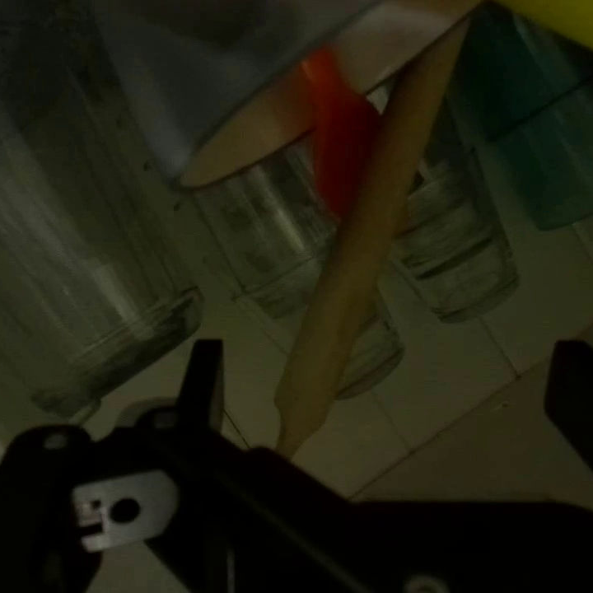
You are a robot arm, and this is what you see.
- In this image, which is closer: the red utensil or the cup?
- The cup
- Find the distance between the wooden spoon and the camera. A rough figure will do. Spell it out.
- One hundred seventy-three millimetres
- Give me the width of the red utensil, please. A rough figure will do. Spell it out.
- Twenty-one millimetres
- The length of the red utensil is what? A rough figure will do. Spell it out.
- Forty millimetres
